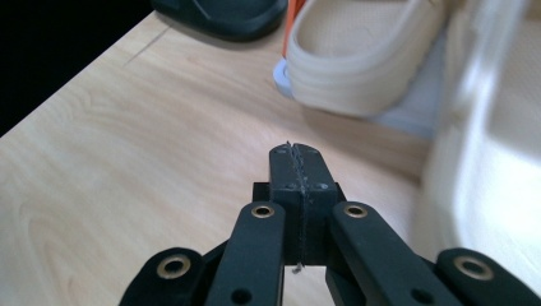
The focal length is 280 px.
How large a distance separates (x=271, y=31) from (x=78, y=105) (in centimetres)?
24.9

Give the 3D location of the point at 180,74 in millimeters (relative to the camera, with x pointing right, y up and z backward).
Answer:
(-101, 88, -312)

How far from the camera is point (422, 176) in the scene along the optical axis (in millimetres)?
173

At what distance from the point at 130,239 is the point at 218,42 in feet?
0.76

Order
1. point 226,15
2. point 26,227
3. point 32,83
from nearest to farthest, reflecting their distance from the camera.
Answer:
1. point 26,227
2. point 226,15
3. point 32,83

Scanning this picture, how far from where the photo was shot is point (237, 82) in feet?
0.91

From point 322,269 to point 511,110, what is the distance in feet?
0.50

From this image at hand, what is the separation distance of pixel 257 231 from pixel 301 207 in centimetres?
1.8

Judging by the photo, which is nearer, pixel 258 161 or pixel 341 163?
pixel 341 163

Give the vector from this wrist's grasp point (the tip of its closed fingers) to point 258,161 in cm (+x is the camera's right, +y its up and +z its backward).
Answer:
(-1.8, 0.0, -10.3)

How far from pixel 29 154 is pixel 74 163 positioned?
78 millimetres

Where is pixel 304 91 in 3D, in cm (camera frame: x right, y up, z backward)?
(2.3, 4.2, -18.9)

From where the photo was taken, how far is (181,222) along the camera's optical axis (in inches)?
7.99

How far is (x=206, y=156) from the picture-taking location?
233 mm

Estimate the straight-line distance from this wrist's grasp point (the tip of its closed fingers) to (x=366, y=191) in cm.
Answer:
8.7

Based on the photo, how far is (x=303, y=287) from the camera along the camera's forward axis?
0.16 metres

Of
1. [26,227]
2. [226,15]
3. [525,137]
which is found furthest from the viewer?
[226,15]

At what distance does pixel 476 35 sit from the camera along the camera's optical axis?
6.54 inches

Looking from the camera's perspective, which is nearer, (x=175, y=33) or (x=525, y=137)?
(x=525, y=137)

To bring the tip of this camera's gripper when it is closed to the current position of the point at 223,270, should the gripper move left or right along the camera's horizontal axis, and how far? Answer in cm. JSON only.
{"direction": "left", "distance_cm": 1.8}

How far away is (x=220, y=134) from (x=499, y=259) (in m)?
0.20

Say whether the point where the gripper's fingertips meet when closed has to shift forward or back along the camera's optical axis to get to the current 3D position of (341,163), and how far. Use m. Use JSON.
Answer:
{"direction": "forward", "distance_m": 0.082}

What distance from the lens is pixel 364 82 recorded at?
16.7 cm

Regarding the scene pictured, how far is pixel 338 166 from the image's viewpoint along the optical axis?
0.19 metres

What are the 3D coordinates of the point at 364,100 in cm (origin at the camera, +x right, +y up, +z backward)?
(6.0, 3.4, -17.7)

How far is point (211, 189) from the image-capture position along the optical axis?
213 millimetres

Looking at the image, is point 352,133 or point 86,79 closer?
point 352,133
